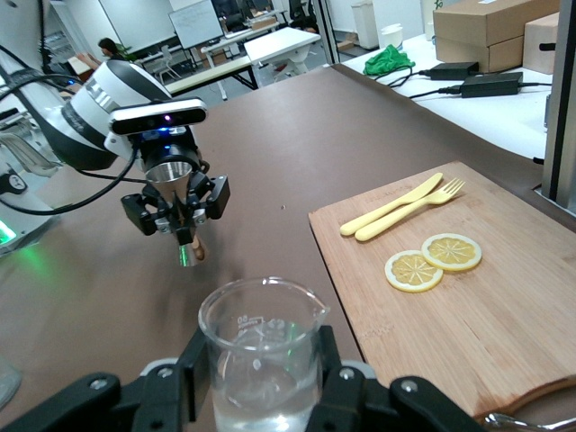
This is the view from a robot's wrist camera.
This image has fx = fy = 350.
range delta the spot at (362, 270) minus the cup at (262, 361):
25.3 cm.
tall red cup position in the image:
Tall red cup not found.
